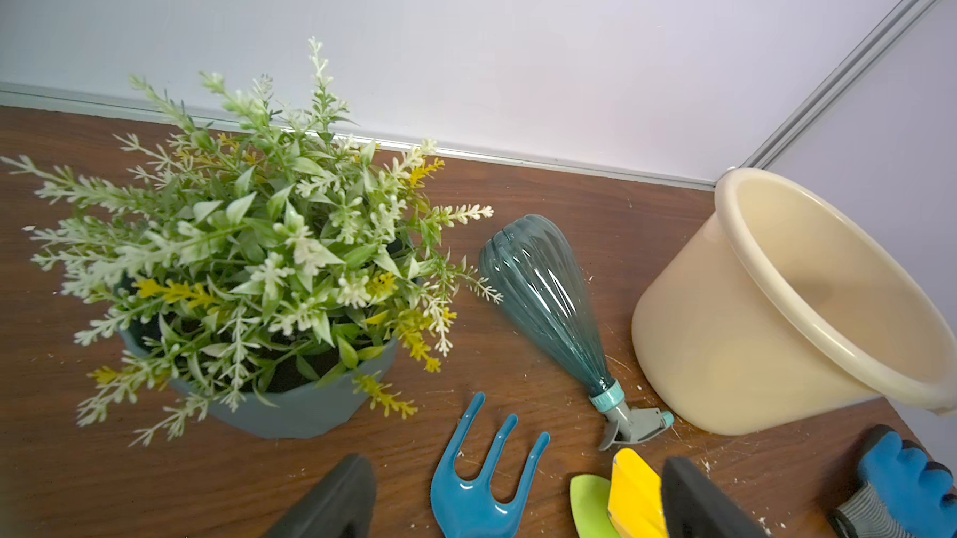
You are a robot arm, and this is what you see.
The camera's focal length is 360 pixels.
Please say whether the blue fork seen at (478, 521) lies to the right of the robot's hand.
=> No
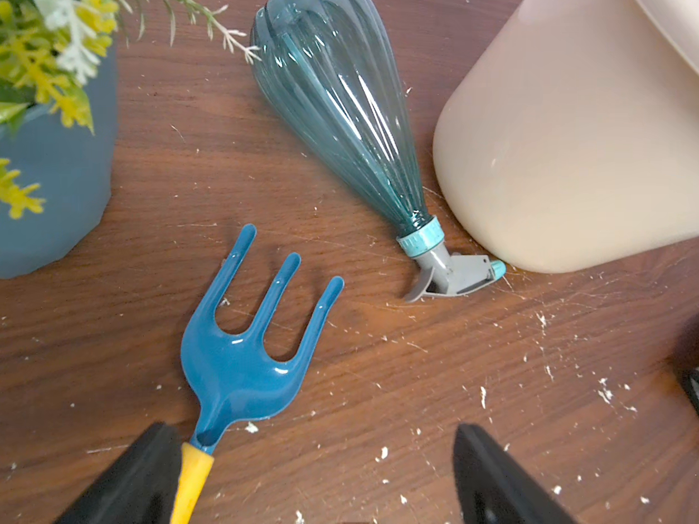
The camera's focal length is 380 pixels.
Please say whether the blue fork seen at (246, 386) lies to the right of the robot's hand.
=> No
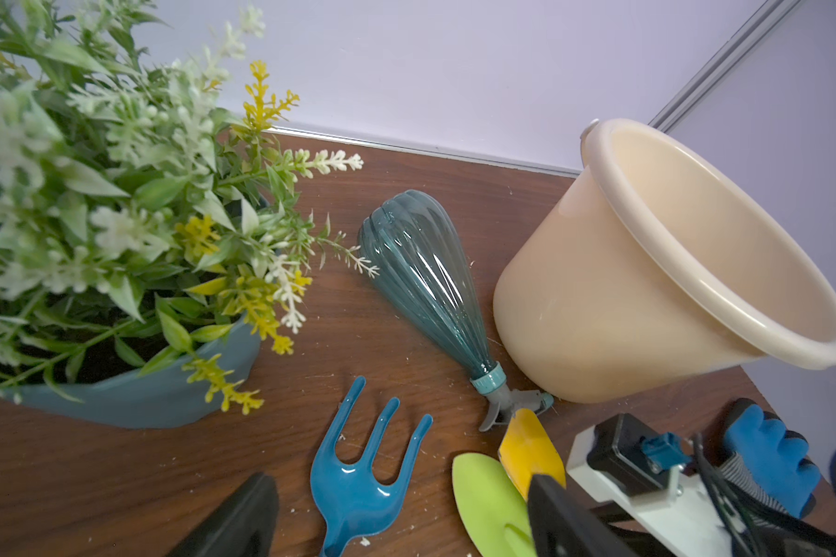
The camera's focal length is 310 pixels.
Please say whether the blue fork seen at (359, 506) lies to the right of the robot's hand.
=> No
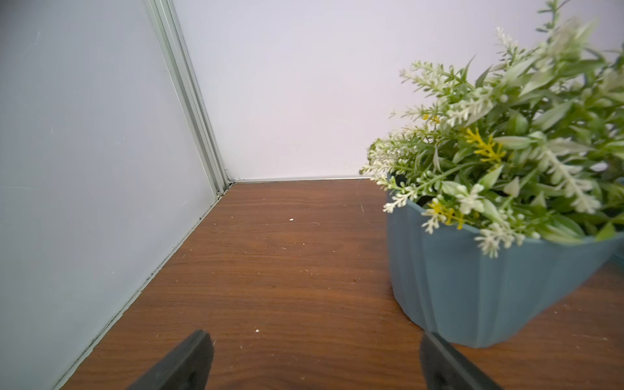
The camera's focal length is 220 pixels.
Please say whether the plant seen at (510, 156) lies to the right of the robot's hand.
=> Yes
